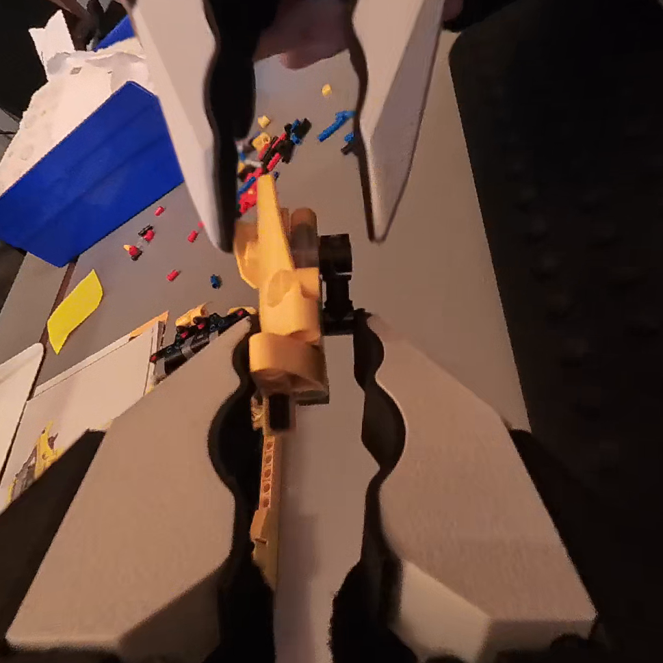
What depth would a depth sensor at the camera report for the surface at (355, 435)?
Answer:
0.267 m
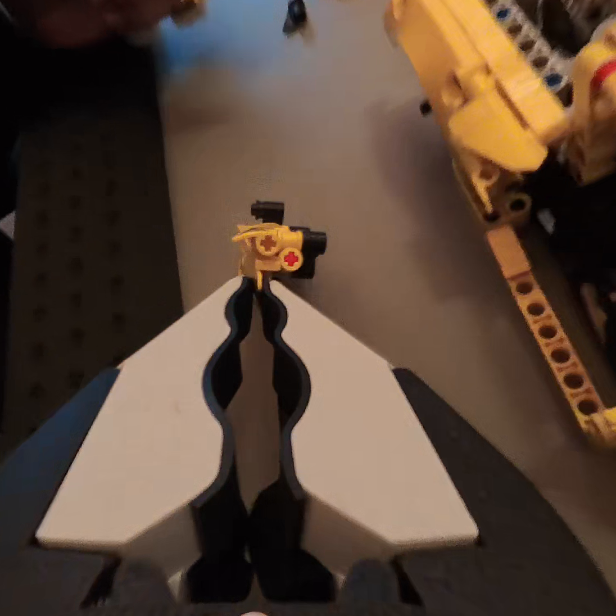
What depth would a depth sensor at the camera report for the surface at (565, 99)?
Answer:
0.136 m
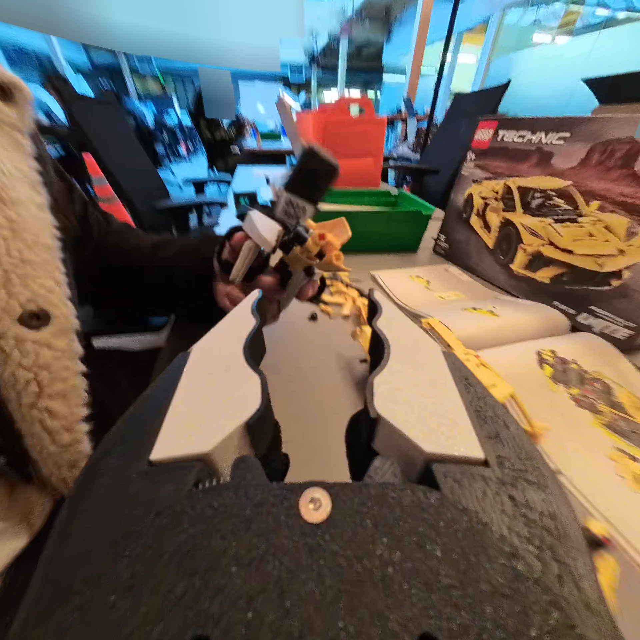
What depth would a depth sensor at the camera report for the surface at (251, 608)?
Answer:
0.039 m
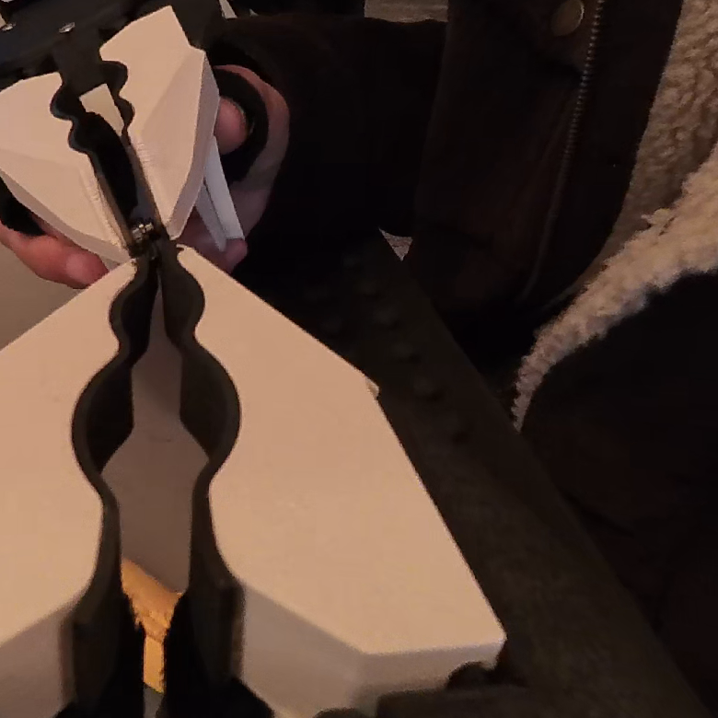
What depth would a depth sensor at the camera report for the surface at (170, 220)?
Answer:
0.149 m
